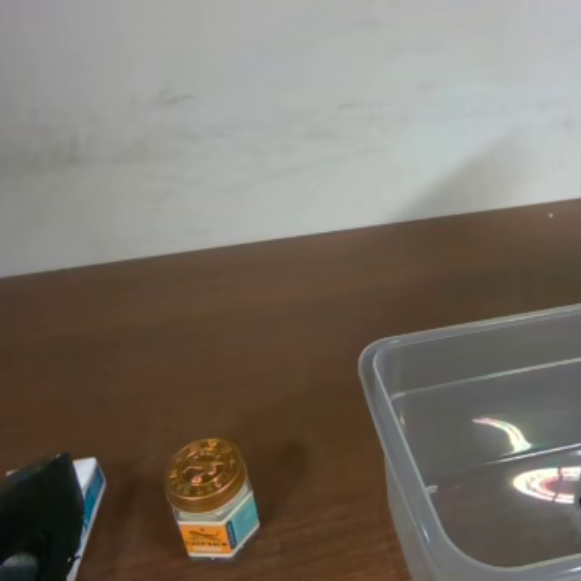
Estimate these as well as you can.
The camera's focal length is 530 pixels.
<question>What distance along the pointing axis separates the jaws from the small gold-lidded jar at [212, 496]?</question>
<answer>10.8 cm.</answer>
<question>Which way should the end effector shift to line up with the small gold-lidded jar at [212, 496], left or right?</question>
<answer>Left.</answer>
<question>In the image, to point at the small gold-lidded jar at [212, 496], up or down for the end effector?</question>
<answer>Down.</answer>
